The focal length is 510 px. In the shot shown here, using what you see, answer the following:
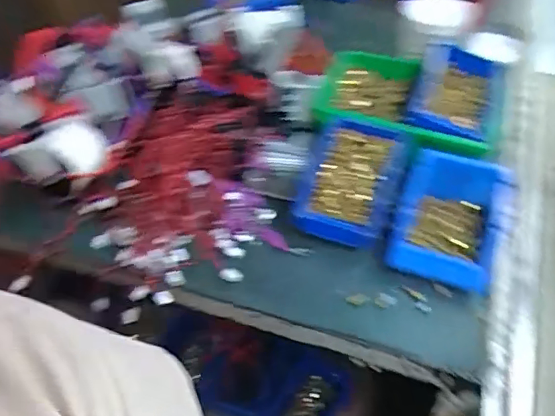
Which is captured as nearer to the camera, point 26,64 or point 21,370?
point 21,370

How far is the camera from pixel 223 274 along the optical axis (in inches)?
22.89

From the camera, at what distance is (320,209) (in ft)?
1.985

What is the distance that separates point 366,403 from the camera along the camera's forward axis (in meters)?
0.874

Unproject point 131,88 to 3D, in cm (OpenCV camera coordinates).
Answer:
(-21.4, -17.6, 75.4)

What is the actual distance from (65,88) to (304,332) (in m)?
0.500

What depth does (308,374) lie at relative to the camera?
0.881 meters

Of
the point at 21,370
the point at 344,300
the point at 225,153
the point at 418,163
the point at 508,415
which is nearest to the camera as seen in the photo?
the point at 21,370

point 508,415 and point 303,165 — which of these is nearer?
point 508,415

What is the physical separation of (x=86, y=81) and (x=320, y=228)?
0.431 meters

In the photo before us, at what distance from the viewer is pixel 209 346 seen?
93.2 centimetres

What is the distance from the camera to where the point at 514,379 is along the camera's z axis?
1.682 ft

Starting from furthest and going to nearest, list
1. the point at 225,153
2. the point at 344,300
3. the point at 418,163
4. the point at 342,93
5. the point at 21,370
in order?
the point at 342,93
the point at 225,153
the point at 418,163
the point at 344,300
the point at 21,370

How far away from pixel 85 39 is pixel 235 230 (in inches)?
16.53

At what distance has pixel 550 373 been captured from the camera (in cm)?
51.9

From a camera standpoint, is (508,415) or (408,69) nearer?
(508,415)

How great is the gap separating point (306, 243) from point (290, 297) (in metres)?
0.074

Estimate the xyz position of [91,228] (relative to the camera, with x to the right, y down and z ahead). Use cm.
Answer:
(-23.1, 2.5, 63.8)

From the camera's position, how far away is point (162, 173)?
0.649 m

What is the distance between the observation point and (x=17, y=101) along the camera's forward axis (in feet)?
2.257

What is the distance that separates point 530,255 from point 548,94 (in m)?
0.374

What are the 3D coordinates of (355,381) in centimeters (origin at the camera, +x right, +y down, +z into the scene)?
(13.6, 30.0, 87.6)

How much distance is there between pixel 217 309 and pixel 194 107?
0.346m
